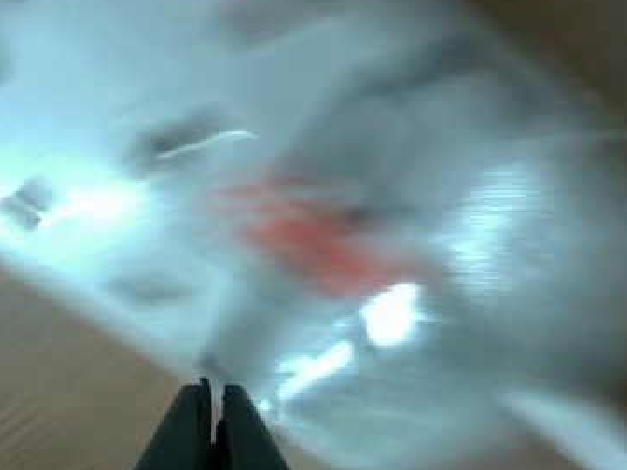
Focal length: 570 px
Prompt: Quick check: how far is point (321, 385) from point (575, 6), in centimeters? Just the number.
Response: 7.0

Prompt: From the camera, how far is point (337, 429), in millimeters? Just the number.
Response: 106

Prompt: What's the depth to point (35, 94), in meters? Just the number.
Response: 0.069

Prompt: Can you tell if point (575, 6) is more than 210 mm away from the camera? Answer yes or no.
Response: No

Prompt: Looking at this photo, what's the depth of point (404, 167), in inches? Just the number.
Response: 3.3

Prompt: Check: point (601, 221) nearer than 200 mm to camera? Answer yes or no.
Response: Yes

